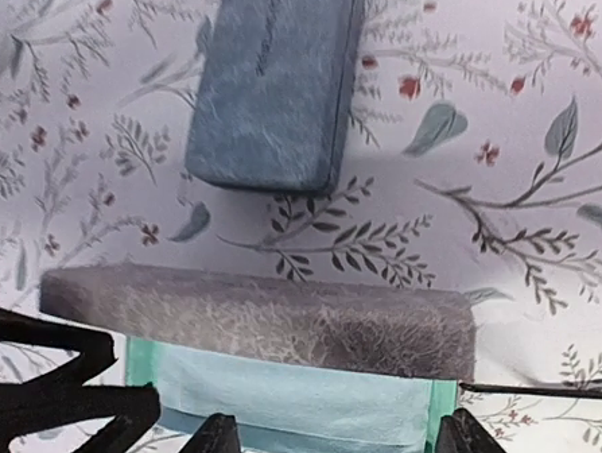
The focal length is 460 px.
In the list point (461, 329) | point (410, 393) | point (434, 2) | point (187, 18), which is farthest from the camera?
point (187, 18)

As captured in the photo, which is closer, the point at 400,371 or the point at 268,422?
the point at 400,371

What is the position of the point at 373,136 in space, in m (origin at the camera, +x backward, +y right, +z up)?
(-0.211, 0.034, 0.042)

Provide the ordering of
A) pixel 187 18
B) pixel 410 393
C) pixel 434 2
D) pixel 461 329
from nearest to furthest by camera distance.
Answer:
1. pixel 461 329
2. pixel 410 393
3. pixel 434 2
4. pixel 187 18

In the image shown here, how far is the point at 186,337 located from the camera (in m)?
0.136

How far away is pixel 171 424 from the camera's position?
0.702 ft

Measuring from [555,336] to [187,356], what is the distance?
176 millimetres

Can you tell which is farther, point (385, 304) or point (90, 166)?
point (90, 166)

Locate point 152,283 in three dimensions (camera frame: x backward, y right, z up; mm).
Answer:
(-158, -53, -21)

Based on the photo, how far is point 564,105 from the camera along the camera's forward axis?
18.4 centimetres

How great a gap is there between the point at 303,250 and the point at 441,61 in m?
0.113

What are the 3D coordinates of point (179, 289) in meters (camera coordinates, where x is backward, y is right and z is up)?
(-0.151, -0.041, -0.021)

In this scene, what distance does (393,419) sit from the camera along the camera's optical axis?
18.7 cm

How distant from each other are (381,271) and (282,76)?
9.7cm

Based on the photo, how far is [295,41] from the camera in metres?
0.191

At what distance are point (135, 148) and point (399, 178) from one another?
0.152m

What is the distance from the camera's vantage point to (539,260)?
0.181 meters

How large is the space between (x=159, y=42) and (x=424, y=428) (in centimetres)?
25.7

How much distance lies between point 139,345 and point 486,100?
212mm

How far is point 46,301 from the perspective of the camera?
0.511 feet

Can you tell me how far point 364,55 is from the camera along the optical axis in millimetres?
218

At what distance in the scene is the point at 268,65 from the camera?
7.62 inches

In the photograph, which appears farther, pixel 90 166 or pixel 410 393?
pixel 90 166
